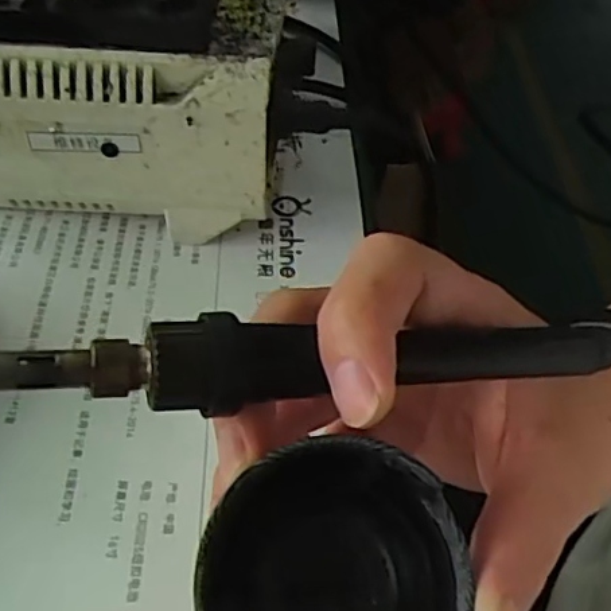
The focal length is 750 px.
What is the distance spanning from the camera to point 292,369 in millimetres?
175

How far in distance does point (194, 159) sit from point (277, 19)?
6.5 cm

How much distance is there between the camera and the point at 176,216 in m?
0.322

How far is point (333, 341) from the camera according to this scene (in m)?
0.167

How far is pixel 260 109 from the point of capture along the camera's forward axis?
0.279 metres

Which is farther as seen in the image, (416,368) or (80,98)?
(80,98)

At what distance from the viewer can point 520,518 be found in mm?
189

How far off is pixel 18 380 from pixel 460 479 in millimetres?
159

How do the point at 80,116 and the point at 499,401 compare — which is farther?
the point at 80,116

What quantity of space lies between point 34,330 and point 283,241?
0.116 meters

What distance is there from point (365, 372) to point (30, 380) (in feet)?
0.233

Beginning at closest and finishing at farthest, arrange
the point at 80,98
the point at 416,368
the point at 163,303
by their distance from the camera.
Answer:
the point at 416,368, the point at 80,98, the point at 163,303

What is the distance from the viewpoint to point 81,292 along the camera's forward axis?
1.014 ft

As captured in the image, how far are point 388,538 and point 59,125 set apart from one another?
19.5 cm

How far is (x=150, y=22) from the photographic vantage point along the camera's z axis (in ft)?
0.908

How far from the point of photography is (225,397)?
6.74 inches

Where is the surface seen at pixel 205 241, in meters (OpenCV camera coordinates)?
(-0.045, -0.029, 0.334)

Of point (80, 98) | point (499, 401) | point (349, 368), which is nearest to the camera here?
point (349, 368)

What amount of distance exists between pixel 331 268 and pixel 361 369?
177 mm

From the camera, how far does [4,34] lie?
26.9 centimetres

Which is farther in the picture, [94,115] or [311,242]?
[311,242]

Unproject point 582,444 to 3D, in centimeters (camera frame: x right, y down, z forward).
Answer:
(7.7, 3.9, 21.6)

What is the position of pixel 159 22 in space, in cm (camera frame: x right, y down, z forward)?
(-5.5, -10.8, 27.9)
